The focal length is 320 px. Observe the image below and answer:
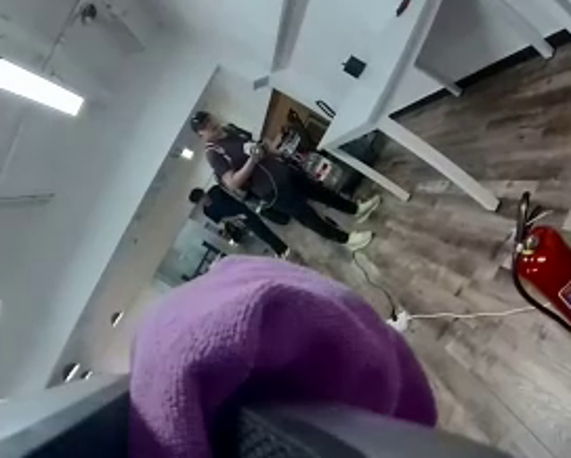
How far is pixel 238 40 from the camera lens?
2.94 meters

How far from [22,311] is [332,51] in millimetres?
5201

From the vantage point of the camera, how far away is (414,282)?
1.69 metres

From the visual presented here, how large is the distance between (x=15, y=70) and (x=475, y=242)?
2748 millimetres

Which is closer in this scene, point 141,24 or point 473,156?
point 473,156

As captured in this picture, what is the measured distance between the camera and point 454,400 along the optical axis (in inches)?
40.91

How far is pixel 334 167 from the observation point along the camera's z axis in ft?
11.71

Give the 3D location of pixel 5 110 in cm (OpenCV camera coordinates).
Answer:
(-247.0, -112.3, 203.7)

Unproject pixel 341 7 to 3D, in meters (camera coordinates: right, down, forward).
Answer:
(0.460, -1.481, 1.988)

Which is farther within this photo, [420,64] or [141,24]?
[141,24]

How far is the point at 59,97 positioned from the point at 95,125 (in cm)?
144.3

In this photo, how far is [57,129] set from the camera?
2.90m

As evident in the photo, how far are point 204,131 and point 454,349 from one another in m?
2.23

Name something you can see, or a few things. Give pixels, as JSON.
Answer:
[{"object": "purple cloth", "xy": [267, 343]}, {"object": "red fire extinguisher", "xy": [561, 284]}]

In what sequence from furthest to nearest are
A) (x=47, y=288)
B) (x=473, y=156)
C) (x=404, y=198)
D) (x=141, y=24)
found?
(x=47, y=288)
(x=141, y=24)
(x=404, y=198)
(x=473, y=156)

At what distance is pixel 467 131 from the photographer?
1925 mm

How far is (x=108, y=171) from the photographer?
11.457 feet

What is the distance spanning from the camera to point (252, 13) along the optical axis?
2305 millimetres
